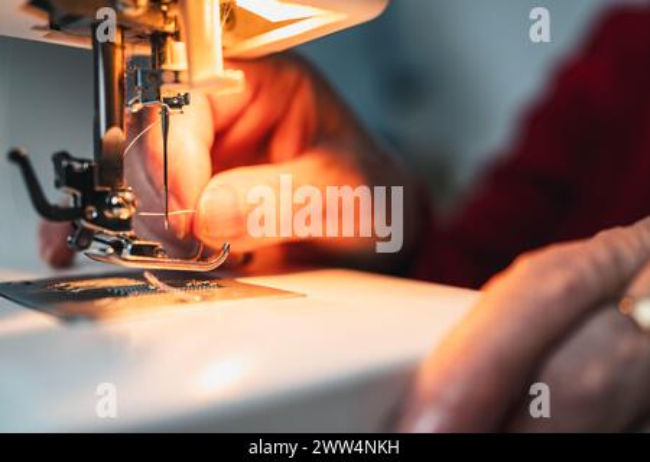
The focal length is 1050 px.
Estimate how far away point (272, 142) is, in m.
0.276
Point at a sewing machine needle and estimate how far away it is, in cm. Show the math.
Position in the image: (165, 160)
Opposite edges: (165, 106), (166, 228)
Size in pixels = sqrt((166 - 165)**2 + (228 - 106)**2) = 122 px
Real size ~ 2.7 cm
Distance from the camera = focal length * real size / size in pixels = 1050 * 2.7 / 122 = 23.2 cm
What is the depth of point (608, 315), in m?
0.207
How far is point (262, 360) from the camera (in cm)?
18.8
